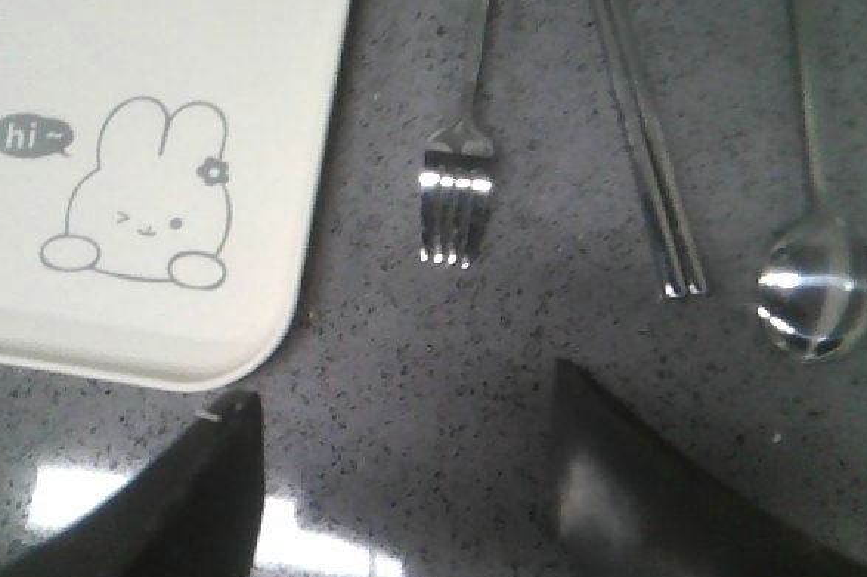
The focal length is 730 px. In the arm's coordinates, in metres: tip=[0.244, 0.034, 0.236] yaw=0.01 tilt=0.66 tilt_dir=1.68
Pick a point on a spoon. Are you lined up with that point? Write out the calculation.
Spoon: at (814, 288)
Where the gripper would land, going straight down: (444, 451)
Gap right in the picture ≈ 0.124 m
Gap up in the picture ≈ 0.050 m
Picture right, in the arm's axes = (cos(yaw), sin(yaw)) = (cos(0.01), sin(0.01)) = (1.000, 0.010)
Picture up, in the arm's axes = (-sin(yaw), cos(yaw)) = (-0.010, 1.000)
Move = gap right × picture right + gap up × picture up = 0.124 × (1.000, 0.010) + 0.050 × (-0.010, 1.000) = (0.123, 0.051) m
New position = tip + move = (0.244, 0.034) + (0.123, 0.051) = (0.367, 0.085) m
Length of the move = √(0.123² + 0.051²) = 0.133 m
Lined up (within 0.02 m)? 0.133 ≥ 0.02, so no
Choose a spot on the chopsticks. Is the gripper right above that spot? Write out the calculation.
Chopsticks: at (652, 170)
Where the gripper would land, going straight down: (444, 451)
Gap right in the picture ≈ 0.076 m
Gap up in the picture ≈ 0.093 m
Picture right, in the arm's axes = (cos(yaw), sin(yaw)) = (cos(0.01), sin(0.01)) = (1.000, 0.010)
Picture up, in the arm's axes = (-sin(yaw), cos(yaw)) = (-0.010, 1.000)
Move = gap right × picture right + gap up × picture up = 0.076 × (1.000, 0.010) + 0.093 × (-0.010, 1.000) = (0.075, 0.094) m
New position = tip + move = (0.244, 0.034) + (0.075, 0.094) = (0.319, 0.128) m
Length of the move = √(0.075² + 0.094²) = 0.120 m
Lined up (within 0.02 m)? 0.120 ≥ 0.02, so no
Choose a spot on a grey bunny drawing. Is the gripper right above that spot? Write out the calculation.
Grey bunny drawing: at (145, 197)
Where the gripper would land, going straight down: (444, 451)
Gap right in the picture ≈ -0.105 m
Gap up in the picture ≈ 0.091 m
Picture right, in the arm's axes = (cos(yaw), sin(yaw)) = (cos(0.01), sin(0.01)) = (1.000, 0.010)
Picture up, in the arm's axes = (-sin(yaw), cos(yaw)) = (-0.010, 1.000)
Move = gap right × picture right + gap up × picture up = -0.105 × (1.000, 0.010) + 0.091 × (-0.010, 1.000) = (-0.106, 0.090) m
New position = tip + move = (0.244, 0.034) + (-0.106, 0.090) = (0.138, 0.124) m
Length of the move = √((-0.106)² + 0.090²) = 0.139 m
Lined up (within 0.02 m)? 0.139 ≥ 0.02, so no
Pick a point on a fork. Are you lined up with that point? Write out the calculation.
Fork: at (460, 185)
Where the gripper would land, going straight down: (444, 451)
Gap right in the picture ≈ 0.009 m
Gap up in the picture ≈ 0.091 m
Picture right, in the arm's axes = (cos(yaw), sin(yaw)) = (cos(0.01), sin(0.01)) = (1.000, 0.010)
Picture up, in the arm's axes = (-sin(yaw), cos(yaw)) = (-0.010, 1.000)
Move = gap right × picture right + gap up × picture up = 0.009 × (1.000, 0.010) + 0.091 × (-0.010, 1.000) = (0.008, 0.091) m
New position = tip + move = (0.244, 0.034) + (0.008, 0.091) = (0.252, 0.125) m
Length of the move = √(0.008² + 0.091²) = 0.091 m
Lined up (within 0.02 m)? 0.091 ≥ 0.02, so no
